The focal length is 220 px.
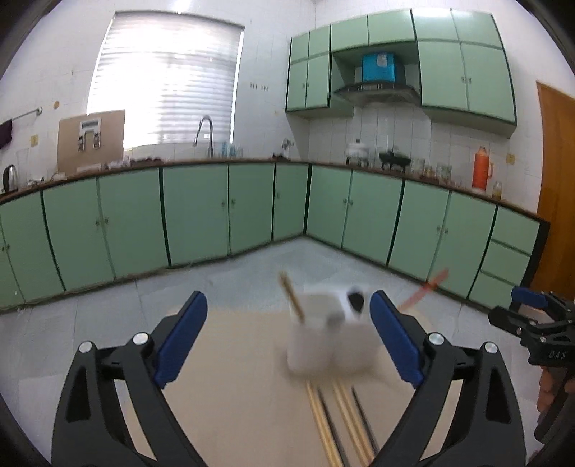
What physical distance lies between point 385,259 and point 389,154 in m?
0.860

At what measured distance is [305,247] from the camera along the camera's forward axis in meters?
2.069

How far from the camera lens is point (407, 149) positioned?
1.807 m

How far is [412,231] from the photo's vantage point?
1452 mm

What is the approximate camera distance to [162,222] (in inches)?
51.05

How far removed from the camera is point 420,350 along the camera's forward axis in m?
0.066

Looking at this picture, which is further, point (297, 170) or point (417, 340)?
point (297, 170)

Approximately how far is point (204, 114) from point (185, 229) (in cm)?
114.1

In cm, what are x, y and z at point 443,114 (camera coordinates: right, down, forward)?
(120.6, -95.4, 121.8)

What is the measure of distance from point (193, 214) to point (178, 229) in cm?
15.0

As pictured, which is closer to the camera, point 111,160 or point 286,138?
point 111,160

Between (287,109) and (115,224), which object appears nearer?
(115,224)

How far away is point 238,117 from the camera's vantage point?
1973 millimetres

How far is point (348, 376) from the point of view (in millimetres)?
287

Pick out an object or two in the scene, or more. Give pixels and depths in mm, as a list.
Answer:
- holder [312, 348]: 266 mm
- chopsticks [350, 418]: 215 mm

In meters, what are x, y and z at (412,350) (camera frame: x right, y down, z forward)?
(0.048, 0.044, 0.067)

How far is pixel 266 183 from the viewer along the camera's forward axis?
70.23 inches

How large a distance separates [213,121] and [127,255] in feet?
4.688
